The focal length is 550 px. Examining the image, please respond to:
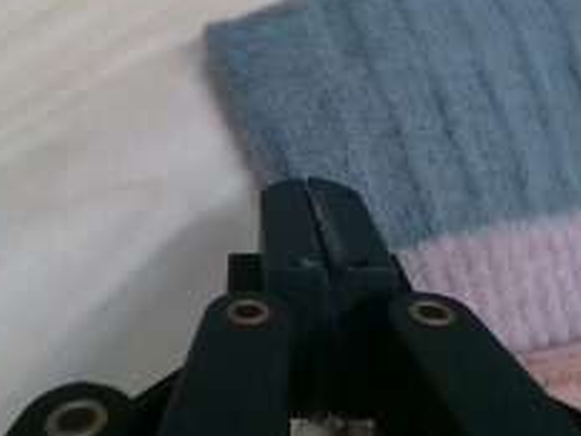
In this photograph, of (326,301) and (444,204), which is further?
(444,204)

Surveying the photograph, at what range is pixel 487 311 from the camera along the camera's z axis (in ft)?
0.400

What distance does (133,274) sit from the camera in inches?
4.50

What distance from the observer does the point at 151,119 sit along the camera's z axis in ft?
0.409

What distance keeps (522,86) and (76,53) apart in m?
0.111

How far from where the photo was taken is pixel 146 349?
111 mm

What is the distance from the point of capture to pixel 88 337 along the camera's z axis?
11.0cm

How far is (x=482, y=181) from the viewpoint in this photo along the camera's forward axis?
13.0cm

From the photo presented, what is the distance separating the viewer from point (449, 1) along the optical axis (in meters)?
0.144

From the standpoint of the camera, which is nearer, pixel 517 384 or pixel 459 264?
pixel 517 384

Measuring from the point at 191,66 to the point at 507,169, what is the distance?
0.080 meters

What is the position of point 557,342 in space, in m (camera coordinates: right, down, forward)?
(0.057, 0.027, 0.122)

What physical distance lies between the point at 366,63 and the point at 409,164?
0.028m

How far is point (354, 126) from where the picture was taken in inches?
5.12

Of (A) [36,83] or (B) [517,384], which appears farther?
(A) [36,83]

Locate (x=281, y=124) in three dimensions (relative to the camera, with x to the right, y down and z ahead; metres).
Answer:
(-0.002, -0.022, 0.128)

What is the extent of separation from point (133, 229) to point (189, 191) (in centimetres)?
1.5

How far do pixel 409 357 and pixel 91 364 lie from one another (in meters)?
0.070

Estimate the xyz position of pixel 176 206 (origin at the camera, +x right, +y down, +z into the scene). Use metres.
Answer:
(-0.025, -0.003, 0.119)

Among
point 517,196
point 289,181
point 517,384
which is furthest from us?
point 517,196

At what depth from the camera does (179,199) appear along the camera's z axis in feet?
0.394

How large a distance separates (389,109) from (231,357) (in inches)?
3.42

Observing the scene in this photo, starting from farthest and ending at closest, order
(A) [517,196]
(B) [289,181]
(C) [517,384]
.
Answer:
(A) [517,196]
(B) [289,181]
(C) [517,384]
